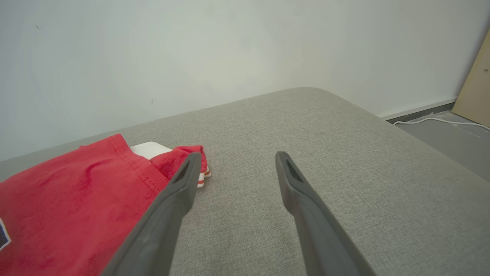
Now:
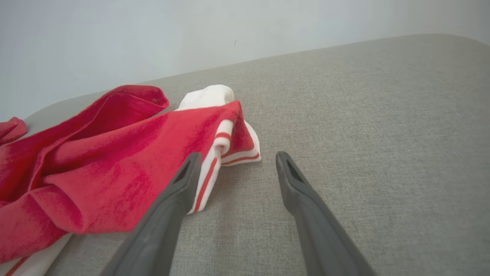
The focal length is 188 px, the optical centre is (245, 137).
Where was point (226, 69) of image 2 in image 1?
[135, 129]
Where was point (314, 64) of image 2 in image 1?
[206, 122]
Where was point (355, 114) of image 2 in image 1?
[222, 162]
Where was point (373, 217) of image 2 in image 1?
[216, 242]
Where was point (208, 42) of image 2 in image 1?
[124, 102]
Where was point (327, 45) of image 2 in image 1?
[232, 98]
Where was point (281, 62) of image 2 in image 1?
[183, 120]
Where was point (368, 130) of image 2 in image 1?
[227, 174]
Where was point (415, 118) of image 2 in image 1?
[260, 159]
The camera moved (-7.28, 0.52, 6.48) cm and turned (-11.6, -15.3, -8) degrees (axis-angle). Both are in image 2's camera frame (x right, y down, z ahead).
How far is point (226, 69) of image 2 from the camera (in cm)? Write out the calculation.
In image 1: (135, 129)
Lens distortion: small
With the camera's turn undone = (135, 129) rotated by (11.6, 15.3, 8) degrees = (196, 82)
Shift in x = 196 - 226 = -30 px
Pixels from centre = 196 - 245 = -49 px
Depth = (focal length * move right - pixels from centre * move ahead) / shift = (188 * (-7.28) - (-49) * 6.48) / (-30) = (-1368.64 - (-317.52)) / (-30) = -1051.12 / (-30) = 35.0 cm
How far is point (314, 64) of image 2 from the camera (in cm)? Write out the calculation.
In image 1: (206, 122)
Lens distortion: small
With the camera's turn undone = (206, 122) rotated by (11.6, 15.3, 8) degrees = (261, 81)
Shift in x = 261 - 314 = -53 px
Pixels from centre = 261 - 245 = 16 px
Depth = (focal length * move right - pixels from centre * move ahead) / shift = (188 * (-7.28) - 16 * 6.48) / (-53) = (-1368.64 - 103.68) / (-53) = -1472.32 / (-53) = 27.8 cm
